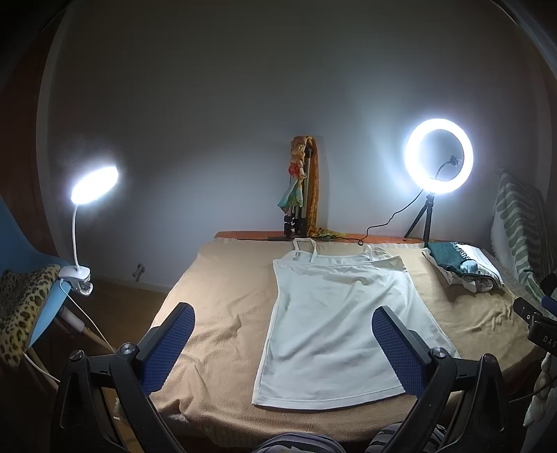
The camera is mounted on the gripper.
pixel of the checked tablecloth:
no checked tablecloth visible
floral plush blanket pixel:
no floral plush blanket in this image
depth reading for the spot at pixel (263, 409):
22.7cm
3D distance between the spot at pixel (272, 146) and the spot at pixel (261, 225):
27.7cm
